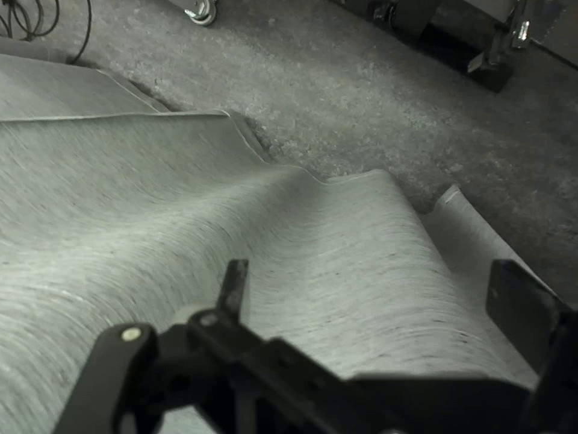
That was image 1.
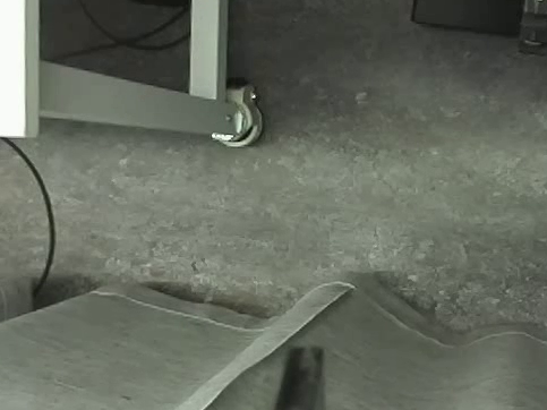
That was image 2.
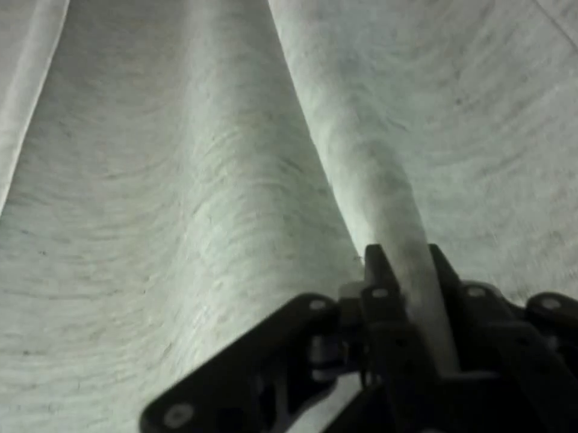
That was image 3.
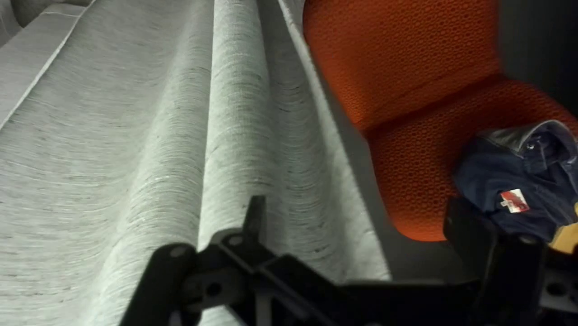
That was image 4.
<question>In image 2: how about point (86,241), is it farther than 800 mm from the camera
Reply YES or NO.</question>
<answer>YES</answer>
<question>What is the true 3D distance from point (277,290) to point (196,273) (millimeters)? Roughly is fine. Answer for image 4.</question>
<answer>about 34 mm</answer>
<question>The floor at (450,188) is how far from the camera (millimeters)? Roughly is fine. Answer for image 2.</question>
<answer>about 1495 mm</answer>
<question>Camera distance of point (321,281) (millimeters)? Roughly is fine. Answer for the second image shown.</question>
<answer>about 1583 mm</answer>
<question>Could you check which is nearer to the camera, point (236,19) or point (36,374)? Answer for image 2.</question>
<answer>point (36,374)</answer>
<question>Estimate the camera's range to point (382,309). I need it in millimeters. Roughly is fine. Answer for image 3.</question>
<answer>about 117 mm</answer>
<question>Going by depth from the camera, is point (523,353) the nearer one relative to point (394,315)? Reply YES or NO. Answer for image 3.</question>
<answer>YES</answer>
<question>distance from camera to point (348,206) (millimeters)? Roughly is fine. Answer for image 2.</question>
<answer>about 1558 mm</answer>
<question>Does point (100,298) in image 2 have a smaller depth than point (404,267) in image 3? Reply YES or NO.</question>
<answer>NO</answer>
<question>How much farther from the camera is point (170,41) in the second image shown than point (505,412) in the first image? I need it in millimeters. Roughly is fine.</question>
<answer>1592 mm</answer>
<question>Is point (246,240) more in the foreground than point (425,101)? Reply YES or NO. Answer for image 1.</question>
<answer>YES</answer>
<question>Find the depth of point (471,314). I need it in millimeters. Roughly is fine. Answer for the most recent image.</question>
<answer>about 75 mm</answer>
